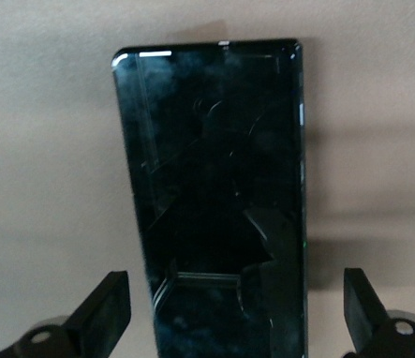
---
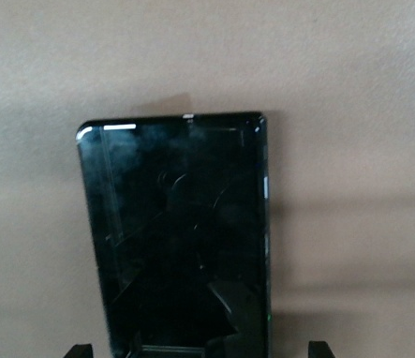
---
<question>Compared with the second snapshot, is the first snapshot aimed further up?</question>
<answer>No</answer>
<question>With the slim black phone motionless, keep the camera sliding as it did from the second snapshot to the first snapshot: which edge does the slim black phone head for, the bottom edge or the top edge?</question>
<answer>The top edge</answer>
